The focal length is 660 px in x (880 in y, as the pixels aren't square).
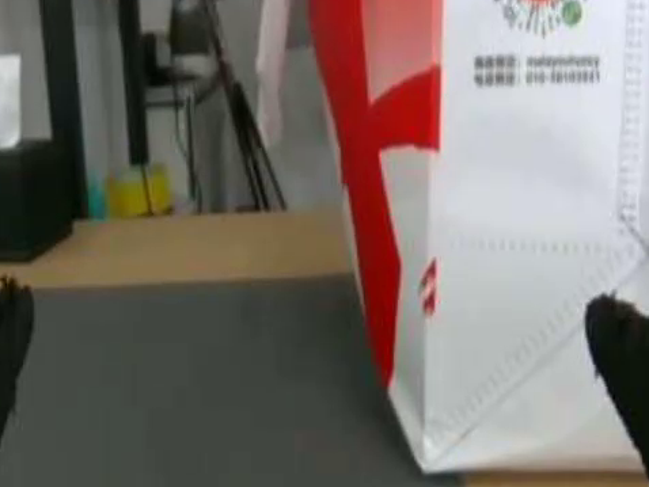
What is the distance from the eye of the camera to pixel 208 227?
84.7 cm

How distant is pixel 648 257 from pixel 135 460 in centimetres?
29.6

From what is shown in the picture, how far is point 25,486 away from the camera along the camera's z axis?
1.210ft

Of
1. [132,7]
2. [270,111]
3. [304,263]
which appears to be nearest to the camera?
[270,111]

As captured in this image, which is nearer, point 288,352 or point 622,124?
point 622,124

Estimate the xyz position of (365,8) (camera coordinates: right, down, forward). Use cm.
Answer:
(2.1, -9.4, 36.9)

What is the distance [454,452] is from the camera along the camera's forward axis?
36.7cm

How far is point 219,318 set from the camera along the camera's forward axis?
57.8cm

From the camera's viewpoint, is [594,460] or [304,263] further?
[304,263]

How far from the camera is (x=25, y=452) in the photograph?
399 mm

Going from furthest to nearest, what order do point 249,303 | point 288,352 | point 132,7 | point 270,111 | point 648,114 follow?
point 132,7
point 249,303
point 288,352
point 270,111
point 648,114

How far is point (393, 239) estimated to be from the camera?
14.59 inches

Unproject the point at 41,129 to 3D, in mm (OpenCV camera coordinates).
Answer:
(-494, -149, 1116)

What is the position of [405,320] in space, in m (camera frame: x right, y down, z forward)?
(0.043, 0.033, 0.371)

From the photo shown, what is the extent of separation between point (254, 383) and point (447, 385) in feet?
0.545

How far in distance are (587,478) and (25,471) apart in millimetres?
331

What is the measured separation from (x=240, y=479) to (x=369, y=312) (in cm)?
10.7

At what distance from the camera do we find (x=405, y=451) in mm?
404

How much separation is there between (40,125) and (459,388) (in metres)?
0.969

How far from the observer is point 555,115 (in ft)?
1.121

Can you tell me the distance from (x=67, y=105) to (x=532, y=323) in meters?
0.840

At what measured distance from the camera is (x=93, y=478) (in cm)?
37.8

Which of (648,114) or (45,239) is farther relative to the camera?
(45,239)
